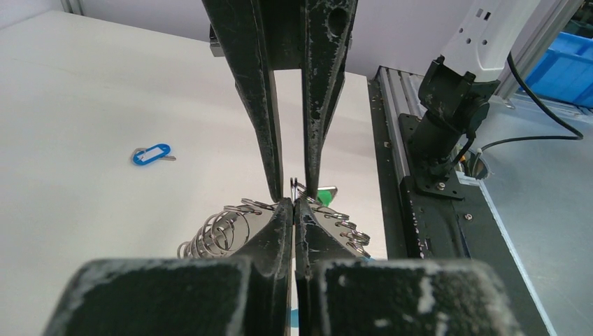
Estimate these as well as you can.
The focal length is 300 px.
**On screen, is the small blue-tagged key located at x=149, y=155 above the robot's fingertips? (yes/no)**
yes

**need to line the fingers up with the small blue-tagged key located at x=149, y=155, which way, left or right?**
left

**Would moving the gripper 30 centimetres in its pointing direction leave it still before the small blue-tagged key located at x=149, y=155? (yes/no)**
no

